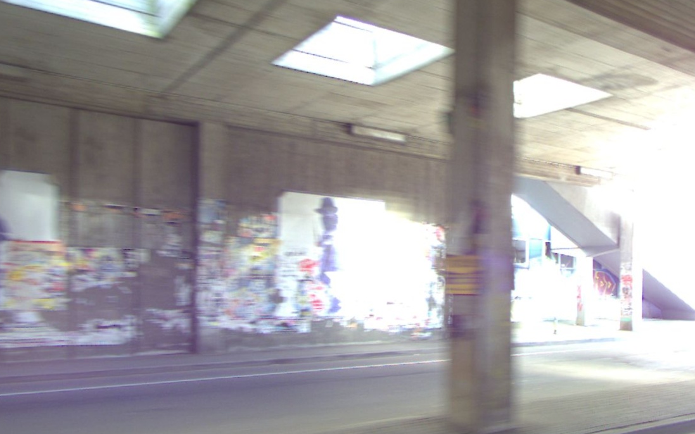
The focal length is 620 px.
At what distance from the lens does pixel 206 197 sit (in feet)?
41.8

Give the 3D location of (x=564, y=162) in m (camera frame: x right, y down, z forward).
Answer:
(6.48, -1.56, 18.43)

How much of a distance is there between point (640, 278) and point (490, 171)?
21.6m

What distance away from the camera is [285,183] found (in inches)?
547

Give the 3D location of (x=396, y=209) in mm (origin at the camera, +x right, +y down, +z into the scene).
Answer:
(1236, -157, 15381)

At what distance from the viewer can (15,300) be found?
1116 centimetres

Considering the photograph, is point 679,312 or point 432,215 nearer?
point 432,215

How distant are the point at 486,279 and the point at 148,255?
27.7 feet

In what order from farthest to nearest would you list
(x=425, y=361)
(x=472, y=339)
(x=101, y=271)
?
(x=101, y=271)
(x=425, y=361)
(x=472, y=339)

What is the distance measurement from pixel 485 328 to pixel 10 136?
9410mm

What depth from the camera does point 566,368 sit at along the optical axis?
10159 mm

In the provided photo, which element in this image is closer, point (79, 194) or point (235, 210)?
point (79, 194)

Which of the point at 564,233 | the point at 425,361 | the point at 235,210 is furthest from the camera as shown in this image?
the point at 564,233

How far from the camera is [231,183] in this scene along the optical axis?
1328 cm

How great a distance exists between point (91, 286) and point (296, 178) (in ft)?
15.5

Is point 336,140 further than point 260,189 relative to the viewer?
Yes

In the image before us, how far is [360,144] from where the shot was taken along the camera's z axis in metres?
14.8

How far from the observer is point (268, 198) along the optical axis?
13.6 m

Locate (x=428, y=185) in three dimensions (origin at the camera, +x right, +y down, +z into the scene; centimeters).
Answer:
(208, -76, 1598)

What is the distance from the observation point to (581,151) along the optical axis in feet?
55.7

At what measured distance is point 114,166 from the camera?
12156mm

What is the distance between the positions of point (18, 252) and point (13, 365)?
6.33 feet

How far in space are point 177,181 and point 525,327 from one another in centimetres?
1123
